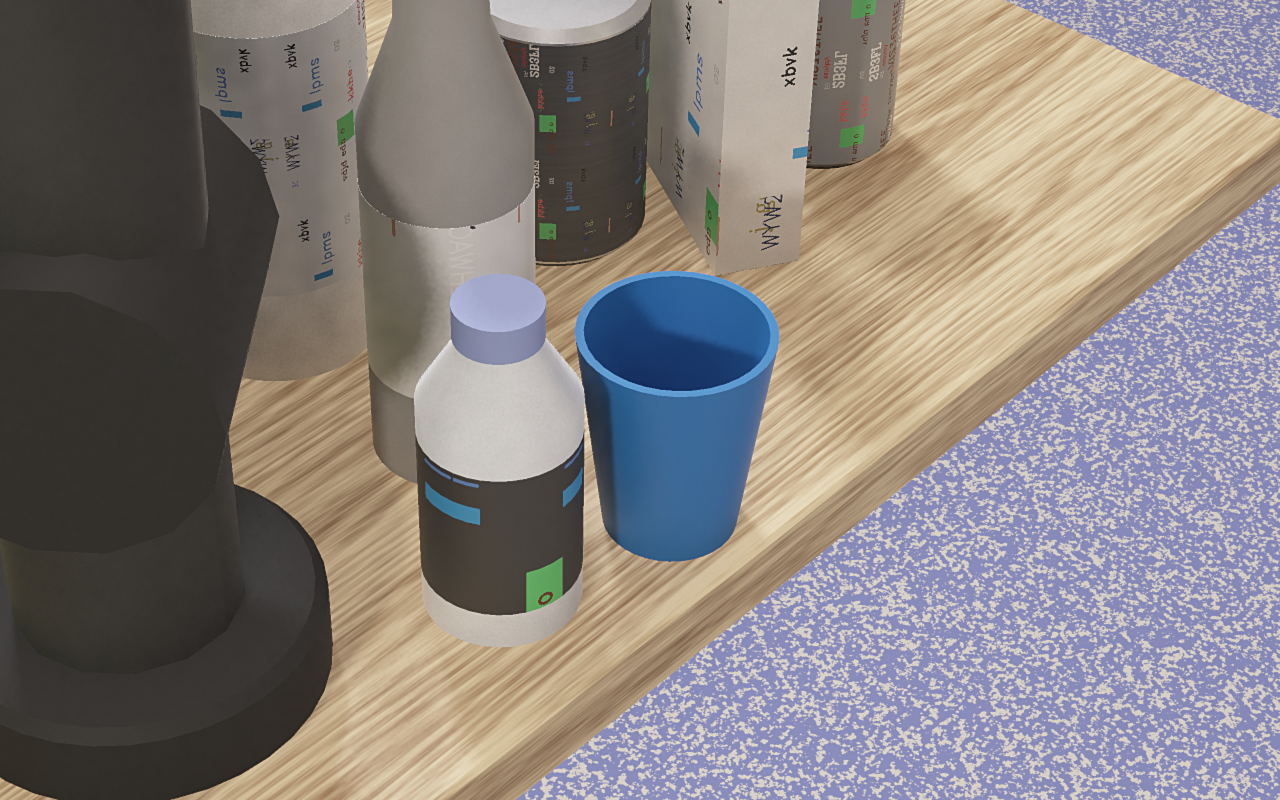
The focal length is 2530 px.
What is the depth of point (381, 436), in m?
0.912
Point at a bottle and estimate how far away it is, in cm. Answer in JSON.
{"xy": [500, 470], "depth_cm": 79.9}
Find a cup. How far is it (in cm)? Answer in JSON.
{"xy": [674, 437], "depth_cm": 83.6}
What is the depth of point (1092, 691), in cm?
212.1
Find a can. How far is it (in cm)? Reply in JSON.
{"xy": [583, 118], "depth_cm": 96.8}
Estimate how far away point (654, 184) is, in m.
1.061
